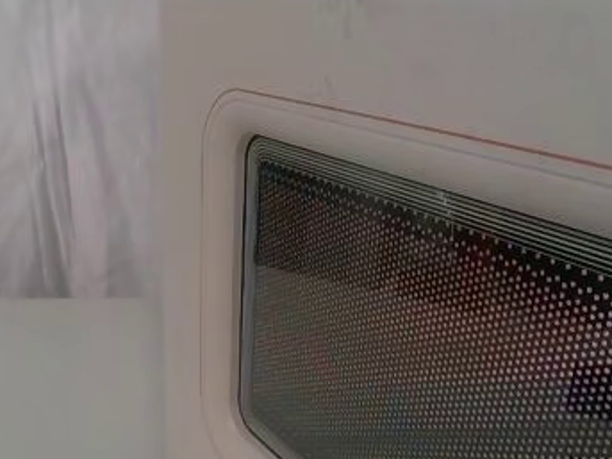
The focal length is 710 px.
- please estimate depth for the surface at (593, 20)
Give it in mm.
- It's 153mm away.
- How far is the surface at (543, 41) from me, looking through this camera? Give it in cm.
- I'd estimate 16.2cm.
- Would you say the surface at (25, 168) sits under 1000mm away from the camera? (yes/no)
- yes
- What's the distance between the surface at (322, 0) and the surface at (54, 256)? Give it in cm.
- Around 52.1cm, point to point.
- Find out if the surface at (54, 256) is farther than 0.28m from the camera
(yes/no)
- yes
